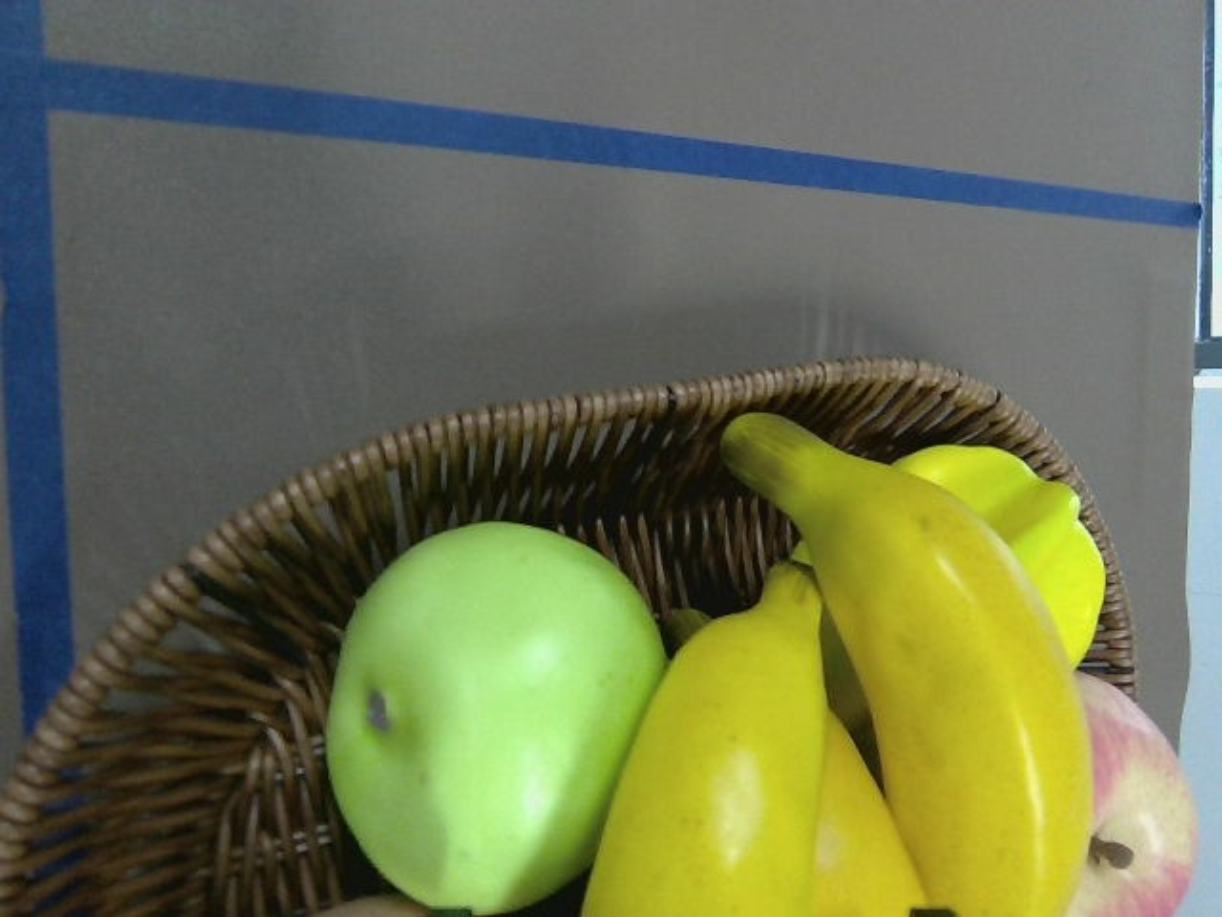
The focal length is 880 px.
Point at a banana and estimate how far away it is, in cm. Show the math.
Location: (948, 631)
Opposite edges: (862, 682), (1038, 600)
Size in pixels = sqrt((1038 - 862)**2 + (682 - 600)**2) = 194 px
Physical size ~ 3.7 cm
Depth = focal length * physical size / size in pixels = 880 * 3.7 / 194 = 16.8 cm
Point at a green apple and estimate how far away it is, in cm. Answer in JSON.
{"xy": [499, 673], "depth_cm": 15.5}
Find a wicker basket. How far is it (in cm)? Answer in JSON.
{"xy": [167, 791], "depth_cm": 17.8}
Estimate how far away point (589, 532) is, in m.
0.229
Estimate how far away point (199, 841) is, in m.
0.187
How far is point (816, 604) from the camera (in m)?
0.181
